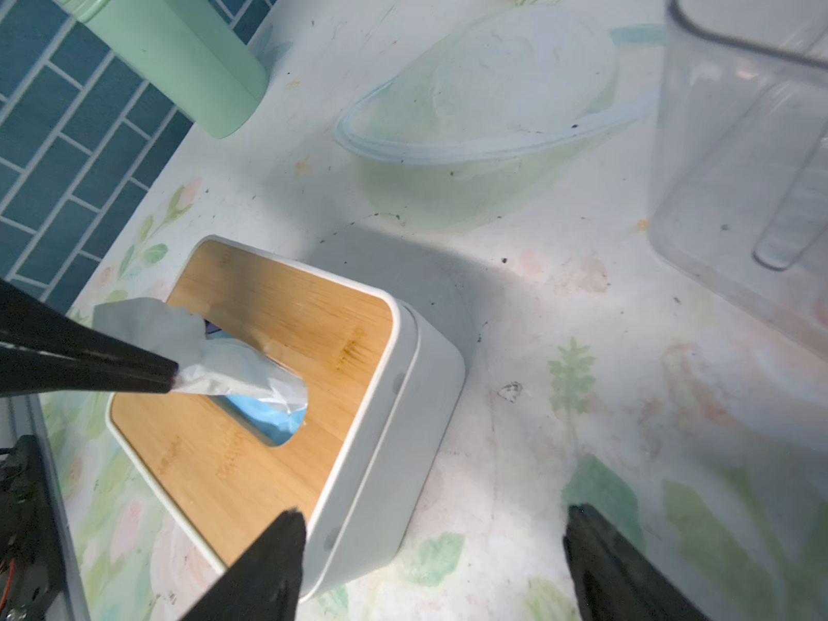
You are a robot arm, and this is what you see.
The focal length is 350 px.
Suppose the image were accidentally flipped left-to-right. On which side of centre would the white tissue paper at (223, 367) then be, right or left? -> right
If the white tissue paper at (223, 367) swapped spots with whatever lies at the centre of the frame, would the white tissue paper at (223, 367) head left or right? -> right
